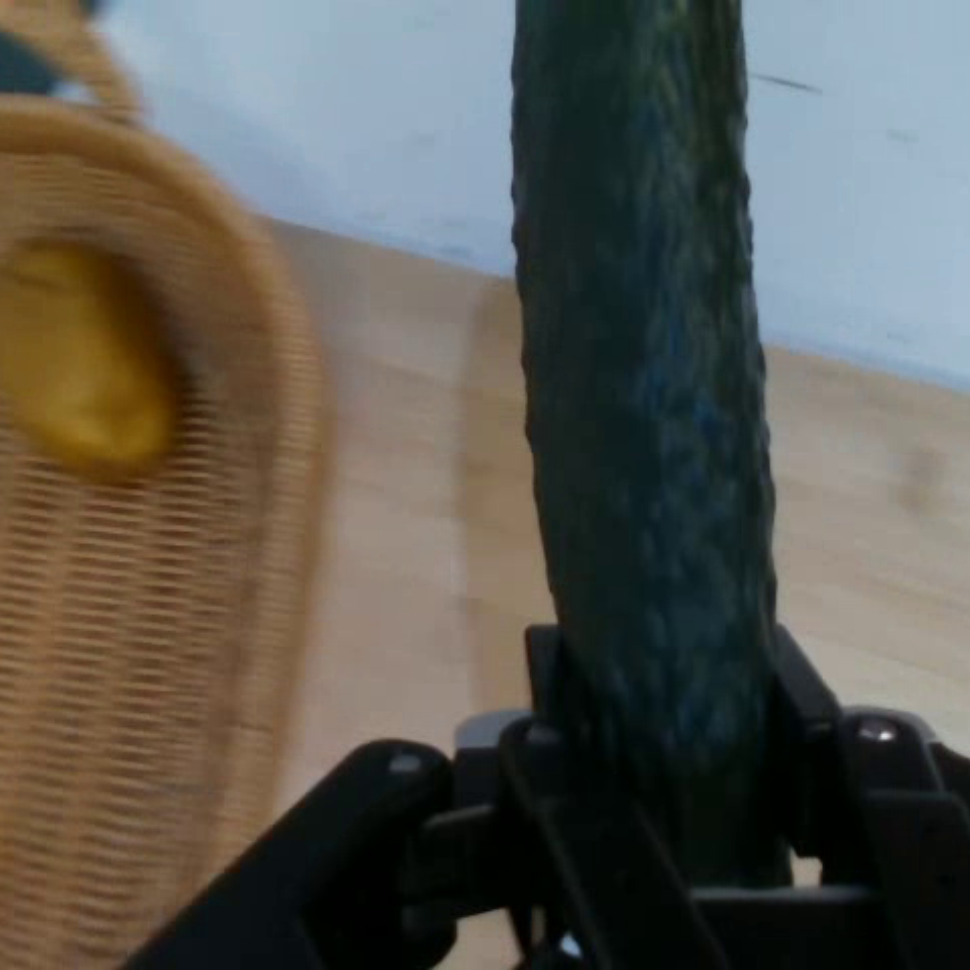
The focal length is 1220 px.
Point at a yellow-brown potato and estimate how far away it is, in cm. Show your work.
Pixel: (83, 376)
Edge pixels: (22, 249), (143, 475)
Apparent size = √((143 - 22)² + (475 - 249)²) = 256 px
Real size ≈ 8.7 cm
Depth = focal length · real size / apparent size = 1220 · 8.7 / 256 = 41.5 cm
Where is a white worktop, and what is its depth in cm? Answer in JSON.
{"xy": [922, 180], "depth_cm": 44.1}
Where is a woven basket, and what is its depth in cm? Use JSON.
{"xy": [223, 665], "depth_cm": 41.7}
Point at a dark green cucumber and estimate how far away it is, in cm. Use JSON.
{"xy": [649, 465], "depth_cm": 14.4}
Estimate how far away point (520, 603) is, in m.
0.41
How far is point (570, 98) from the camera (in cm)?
14.8
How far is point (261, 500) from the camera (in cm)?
43.2
